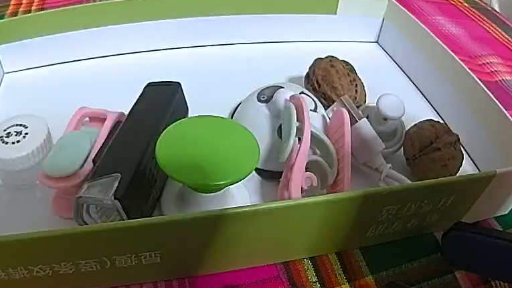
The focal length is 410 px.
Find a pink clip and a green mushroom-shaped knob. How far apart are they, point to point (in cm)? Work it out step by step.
Pink clip: pixel (76, 163), depth ≈ 13.9 cm
Green mushroom-shaped knob: pixel (207, 155), depth ≈ 13.1 cm
Gap across the image ≈ 4.5 cm
Depth gap = 13.9 − 13.1 = 0.8 cm
Straight-line distance = √(gap across the image² + depth gap²) = √(4.5² + 0.8²) = 4.6 cm
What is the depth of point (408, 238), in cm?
14.8
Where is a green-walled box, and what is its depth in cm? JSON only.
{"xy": [132, 257], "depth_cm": 12.0}
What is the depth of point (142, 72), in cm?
21.2
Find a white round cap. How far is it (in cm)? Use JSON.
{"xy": [19, 148], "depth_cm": 14.9}
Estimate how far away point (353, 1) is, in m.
0.218
